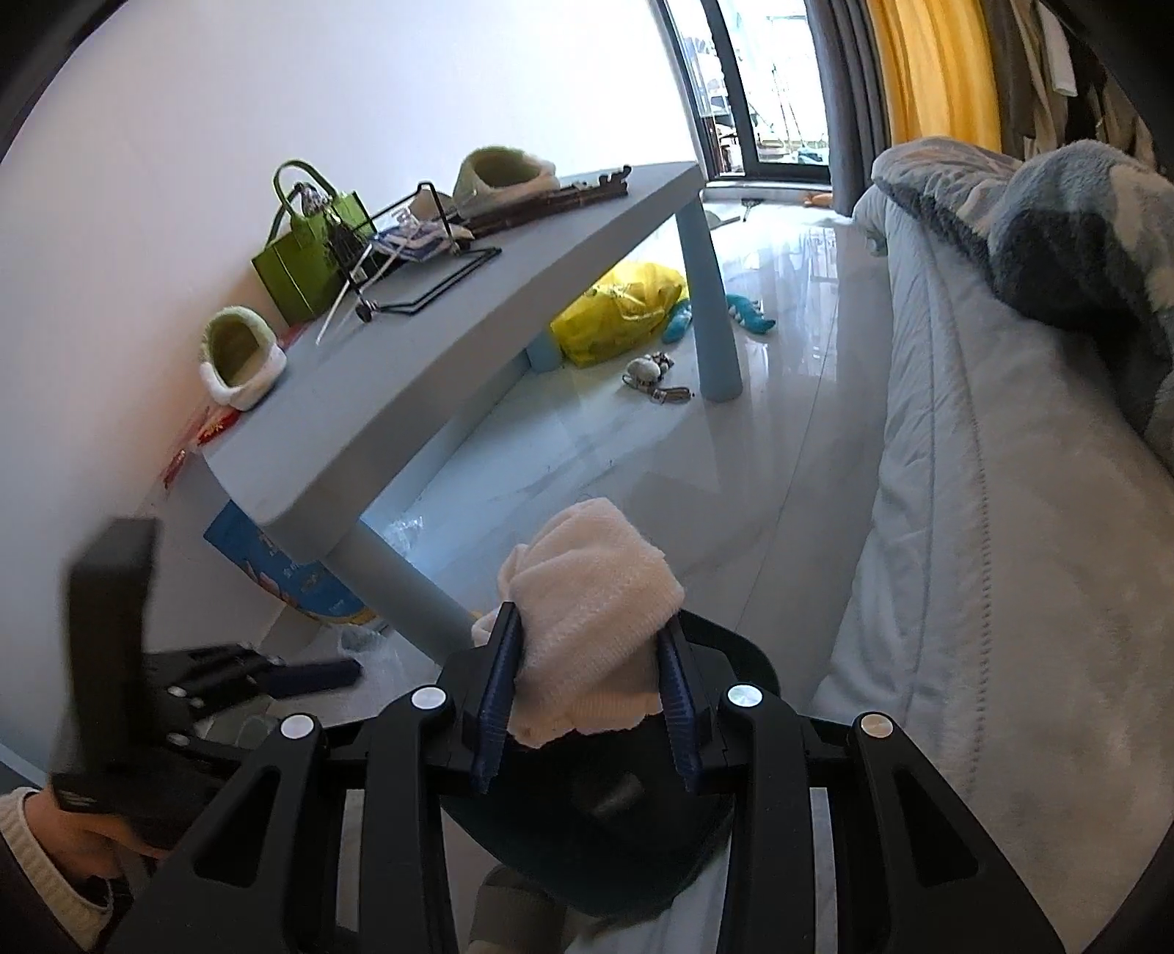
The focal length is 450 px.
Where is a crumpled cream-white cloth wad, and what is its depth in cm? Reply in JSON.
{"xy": [595, 617], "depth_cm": 10.3}
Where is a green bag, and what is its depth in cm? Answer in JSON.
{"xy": [309, 250], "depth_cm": 49.4}
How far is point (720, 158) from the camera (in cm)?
167.3
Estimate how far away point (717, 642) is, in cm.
29.0
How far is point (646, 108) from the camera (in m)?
1.249
